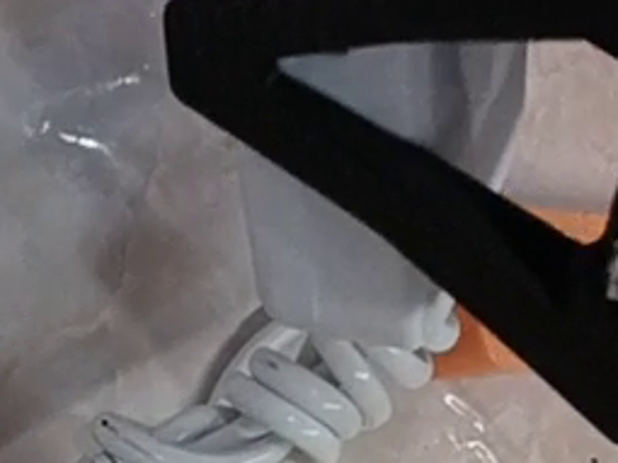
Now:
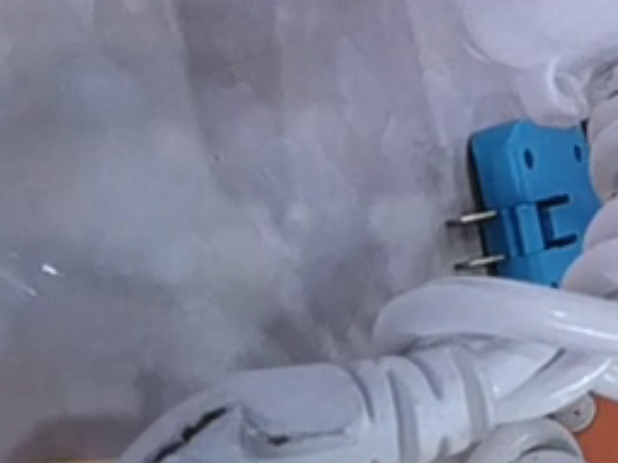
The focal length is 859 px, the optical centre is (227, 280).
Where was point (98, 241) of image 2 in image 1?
out of view
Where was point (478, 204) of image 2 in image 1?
hidden
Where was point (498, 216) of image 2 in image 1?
hidden
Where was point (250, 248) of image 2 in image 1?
[23, 150]
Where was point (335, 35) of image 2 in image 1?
out of view
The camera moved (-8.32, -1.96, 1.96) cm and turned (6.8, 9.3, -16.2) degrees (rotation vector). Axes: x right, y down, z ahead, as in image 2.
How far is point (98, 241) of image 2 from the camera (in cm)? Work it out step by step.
Same point in image 1: out of view, so can't triangulate
Estimated depth ≈ 16.2 cm
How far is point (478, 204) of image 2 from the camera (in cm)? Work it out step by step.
Same point in image 1: hidden, so can't triangulate
Estimated depth ≈ 24.6 cm
